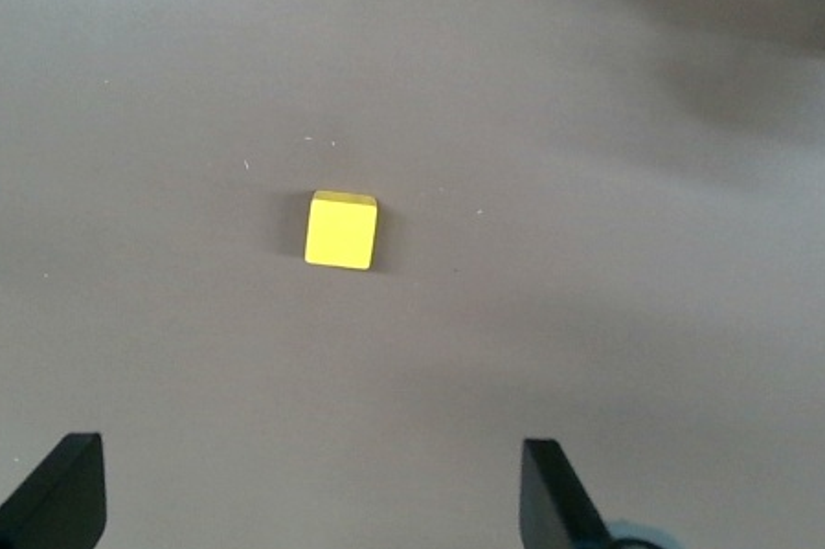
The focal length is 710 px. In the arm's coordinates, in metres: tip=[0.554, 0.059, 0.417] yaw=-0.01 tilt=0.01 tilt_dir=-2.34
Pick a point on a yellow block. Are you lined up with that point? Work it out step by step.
Yellow block: at (344, 221)
Spot straight below the gripper: (351, 215)
Error right in the image: about -0.005 m
Error up in the image: about -0.005 m
Image right, in the arm's axes = (cos(yaw), sin(yaw)) = (cos(-0.01), sin(-0.01)) = (1.000, -0.010)
Image up, in the arm's axes = (-sin(yaw), cos(yaw)) = (0.010, 1.000)
Move = error right * image right + error up * image up = -0.005 * (1.000, -0.010) + (-0.005) * (0.010, 1.000) = (-0.005, -0.005) m
Target = tip + move = (0.554, 0.059) + (-0.005, -0.005) = (0.549, 0.054) m
Distance to move = sqrt((-0.005)^2 + (-0.005)^2) = 0.007 m
Lined up (within 0.02 m)? 0.007 < 0.02, so yes
